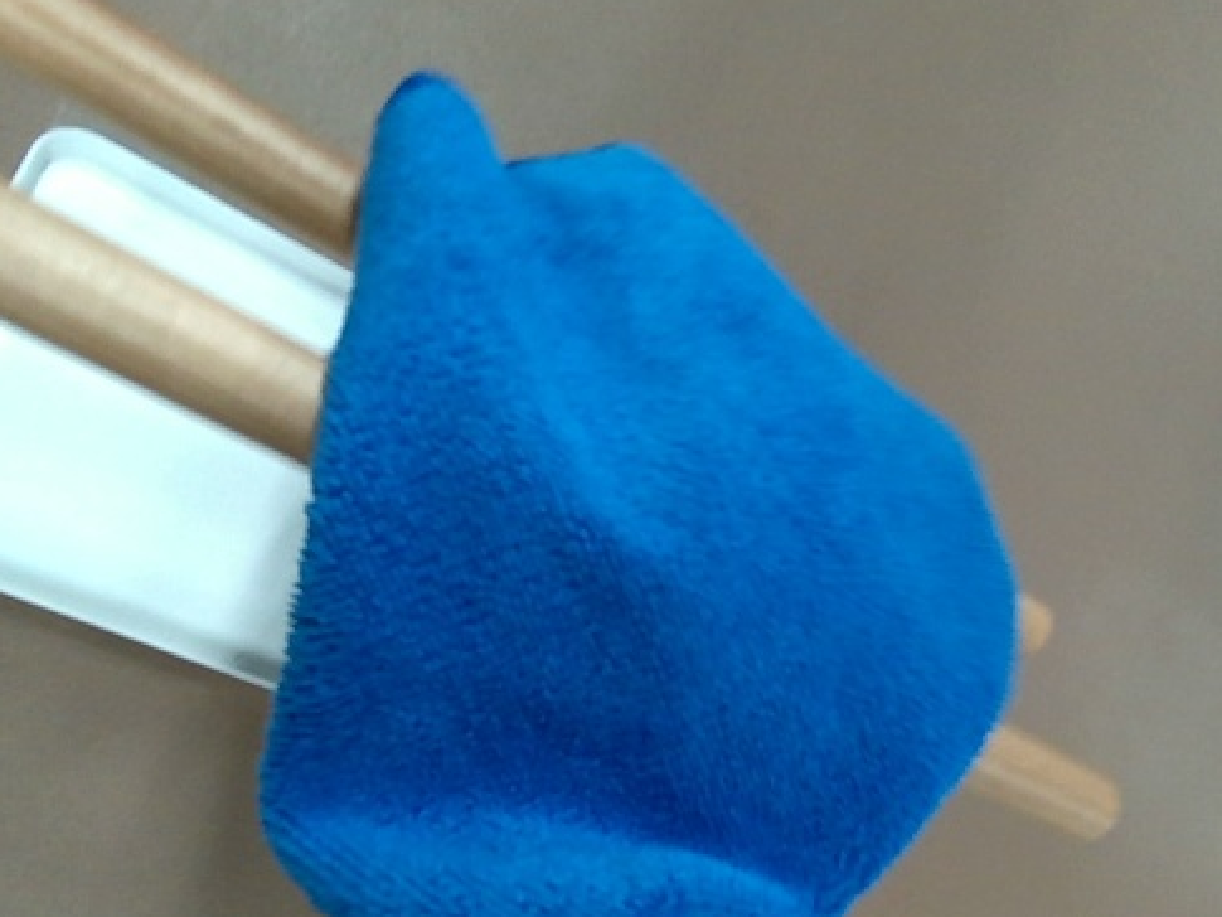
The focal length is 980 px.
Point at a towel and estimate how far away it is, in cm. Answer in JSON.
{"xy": [643, 721], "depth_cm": 12.9}
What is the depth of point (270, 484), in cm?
24.3
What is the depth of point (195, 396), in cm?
11.7
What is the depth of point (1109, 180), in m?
0.41
